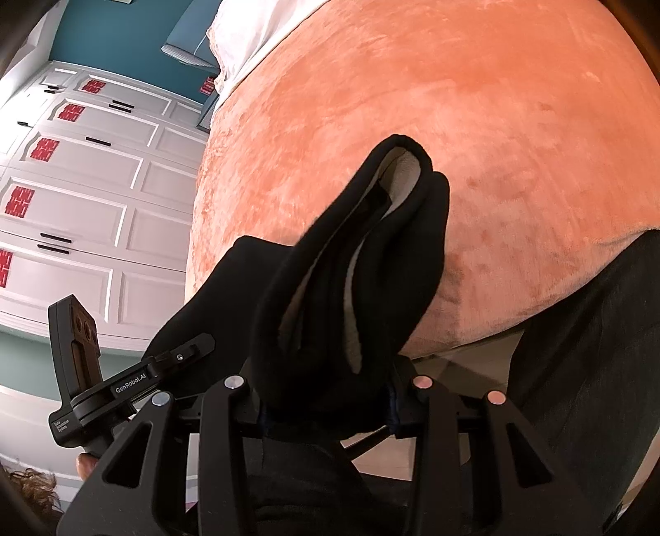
Input: Compute the depth difference, the spot at pixel [140, 247] minus the spot at pixel [238, 79]. (Unit: mm)
Output: Approximately 198 millimeters.
Input: Now find how far the spot at pixel [238, 79] is from the spot at pixel [299, 67]. (Unit: mm)
Output: That's roughly 676 millimeters.
Input: What depth does the camera see the spot at pixel [171, 269] at? (Unit: mm)
Output: Its depth is about 1253 millimeters.
Input: how far away is the spot at pixel [171, 269] from the spot at pixel [140, 247]
(Unit: mm)
Output: Looks like 233 millimeters.
Input: Distance from the spot at pixel [130, 251] to the spot at pixel [389, 89]? (Unit: mm)
Output: Approximately 1417 millimeters.
Input: Work out how far the spot at pixel [389, 89] is from the camera's viewpoint. (Unit: mm)
Output: About 290 millimeters.
Input: How far does the spot at pixel [130, 251] lie from the point of view of this shot? (Unit: mm)
Output: 1075 millimeters or so.
Input: What's the z-distance of the spot at pixel [506, 159] from the camera? (Unit: mm)
Output: Its depth is about 175 millimeters.
